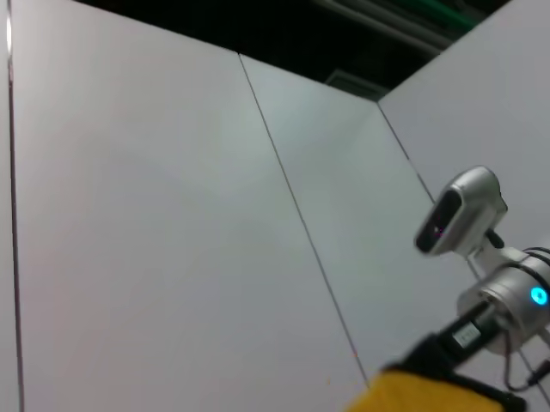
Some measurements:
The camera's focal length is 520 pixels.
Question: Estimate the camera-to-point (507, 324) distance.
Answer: Roughly 0.493 m.

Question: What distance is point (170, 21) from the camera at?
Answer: That's 1.613 m.

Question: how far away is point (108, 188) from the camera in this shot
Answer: About 0.595 m.

